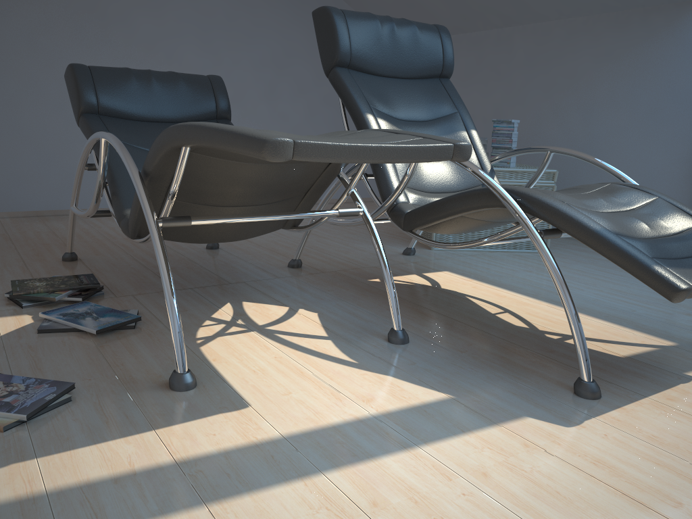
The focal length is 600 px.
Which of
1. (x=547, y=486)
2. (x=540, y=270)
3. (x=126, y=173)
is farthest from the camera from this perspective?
(x=540, y=270)

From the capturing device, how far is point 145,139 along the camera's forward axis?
2671 millimetres

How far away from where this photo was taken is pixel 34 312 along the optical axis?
2226 millimetres

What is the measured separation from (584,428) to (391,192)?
1250 millimetres

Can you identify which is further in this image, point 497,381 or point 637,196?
point 637,196

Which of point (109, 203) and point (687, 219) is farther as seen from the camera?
point (109, 203)

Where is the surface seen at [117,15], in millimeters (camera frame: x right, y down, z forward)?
(-1654, -1766, 4345)

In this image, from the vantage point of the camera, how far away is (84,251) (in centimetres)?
325

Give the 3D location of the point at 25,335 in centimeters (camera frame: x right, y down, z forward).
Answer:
(-107, 25, 199)

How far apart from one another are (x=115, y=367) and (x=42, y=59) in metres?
3.24

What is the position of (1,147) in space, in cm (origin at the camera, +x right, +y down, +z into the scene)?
(-236, -77, 411)

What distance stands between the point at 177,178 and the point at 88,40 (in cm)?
317

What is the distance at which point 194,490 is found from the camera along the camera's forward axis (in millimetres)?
1195

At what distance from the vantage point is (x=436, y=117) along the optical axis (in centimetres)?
288

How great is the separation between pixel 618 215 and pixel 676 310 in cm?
91

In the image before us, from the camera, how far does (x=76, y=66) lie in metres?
2.70

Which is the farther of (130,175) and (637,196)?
(637,196)

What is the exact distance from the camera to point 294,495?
1192 millimetres

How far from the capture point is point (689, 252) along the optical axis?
1811 millimetres

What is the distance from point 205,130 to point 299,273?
1538mm

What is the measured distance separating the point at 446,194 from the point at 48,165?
3063 millimetres

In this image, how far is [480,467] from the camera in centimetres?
132

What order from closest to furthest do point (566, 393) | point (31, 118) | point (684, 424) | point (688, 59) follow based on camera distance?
point (684, 424) → point (566, 393) → point (688, 59) → point (31, 118)
